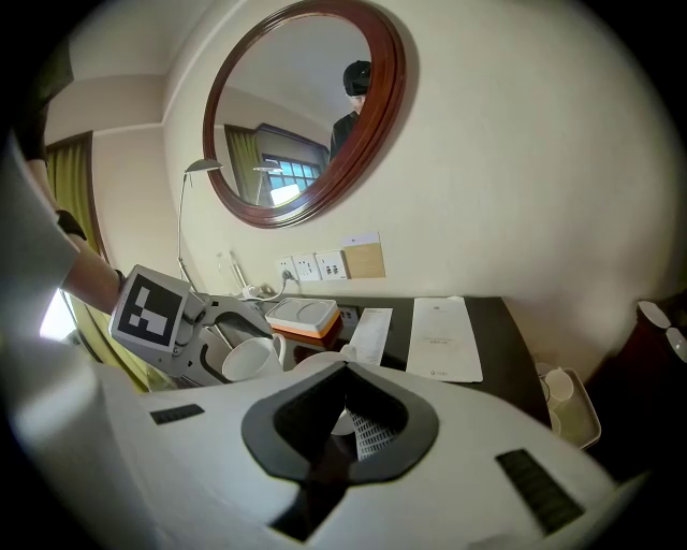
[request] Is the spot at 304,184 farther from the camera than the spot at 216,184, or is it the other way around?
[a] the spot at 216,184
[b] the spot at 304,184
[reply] a
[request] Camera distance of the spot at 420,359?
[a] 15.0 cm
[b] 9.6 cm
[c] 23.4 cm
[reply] c
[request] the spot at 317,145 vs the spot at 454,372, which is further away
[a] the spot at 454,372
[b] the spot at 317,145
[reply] b
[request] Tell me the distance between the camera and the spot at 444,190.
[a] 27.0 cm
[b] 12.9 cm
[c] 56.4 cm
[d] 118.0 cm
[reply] a
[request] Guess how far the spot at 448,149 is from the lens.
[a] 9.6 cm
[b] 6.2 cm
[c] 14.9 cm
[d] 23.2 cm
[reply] d
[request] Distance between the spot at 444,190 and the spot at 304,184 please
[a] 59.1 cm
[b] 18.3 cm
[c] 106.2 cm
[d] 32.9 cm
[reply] d
